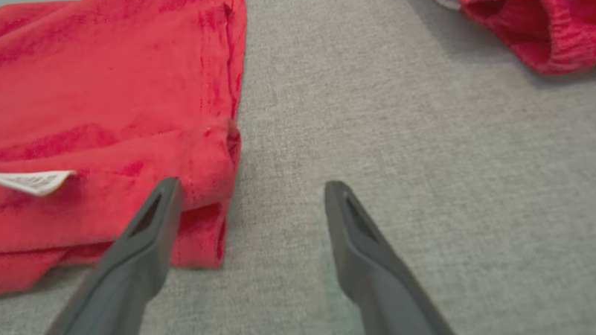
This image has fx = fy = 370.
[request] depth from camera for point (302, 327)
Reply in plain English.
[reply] The camera sees point (302, 327) at a depth of 0.111 meters.
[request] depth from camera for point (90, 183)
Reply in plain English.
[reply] The camera sees point (90, 183) at a depth of 0.131 meters.
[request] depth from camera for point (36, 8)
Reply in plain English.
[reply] The camera sees point (36, 8) at a depth of 0.231 meters.
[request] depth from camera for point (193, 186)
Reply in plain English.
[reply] The camera sees point (193, 186) at a depth of 0.118 meters.
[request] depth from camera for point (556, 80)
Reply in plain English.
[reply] The camera sees point (556, 80) at a depth of 0.164 meters.
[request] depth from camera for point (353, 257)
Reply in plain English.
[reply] The camera sees point (353, 257) at a depth of 0.083 meters.
